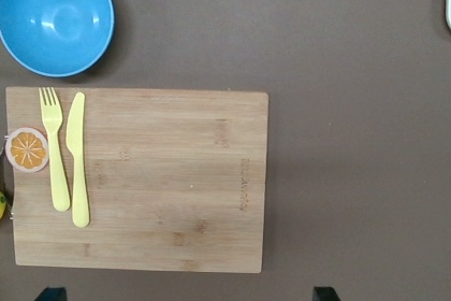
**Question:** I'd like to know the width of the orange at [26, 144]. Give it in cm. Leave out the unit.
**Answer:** 5.3

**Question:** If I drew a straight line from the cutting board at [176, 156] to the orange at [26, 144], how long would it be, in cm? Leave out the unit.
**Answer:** 19.1

